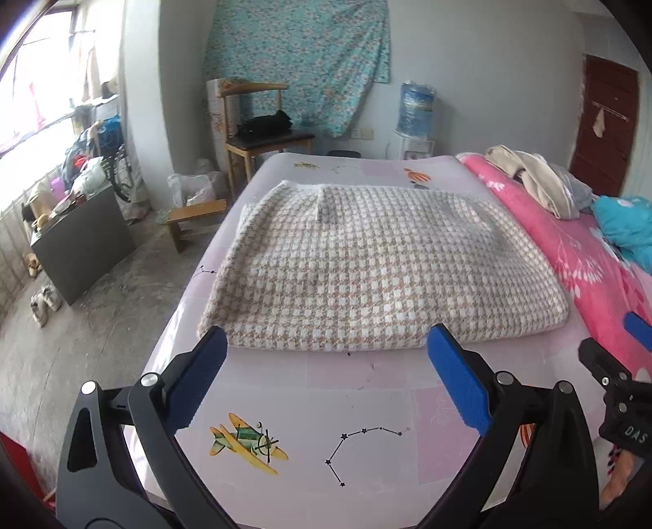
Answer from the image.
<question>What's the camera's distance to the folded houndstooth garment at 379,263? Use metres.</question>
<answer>About 0.28 metres</answer>
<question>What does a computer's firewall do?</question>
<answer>Blocks unwanted network traffic</answer>
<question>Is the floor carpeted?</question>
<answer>No, it's bare</answer>
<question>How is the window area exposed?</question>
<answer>Very bright, overexposed</answer>
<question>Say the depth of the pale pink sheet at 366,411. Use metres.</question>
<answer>About 0.20 metres</answer>
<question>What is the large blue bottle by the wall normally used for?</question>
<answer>It is used to hold drinking water for a dispenser.</answer>
